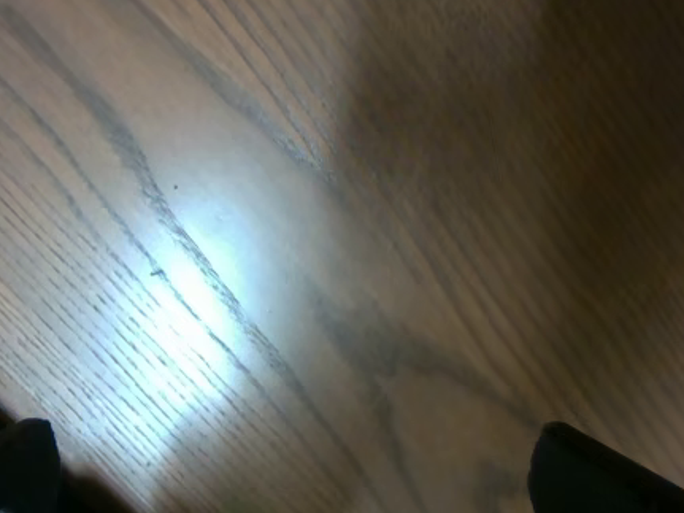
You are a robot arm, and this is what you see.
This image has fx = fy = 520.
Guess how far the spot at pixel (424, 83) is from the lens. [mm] about 208mm
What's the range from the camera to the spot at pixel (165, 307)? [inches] about 9.0in
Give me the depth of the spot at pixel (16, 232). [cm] about 22.0cm
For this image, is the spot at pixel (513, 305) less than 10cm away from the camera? no
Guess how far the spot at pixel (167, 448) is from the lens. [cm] about 24.7cm
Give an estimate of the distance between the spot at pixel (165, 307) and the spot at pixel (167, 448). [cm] about 7.5cm
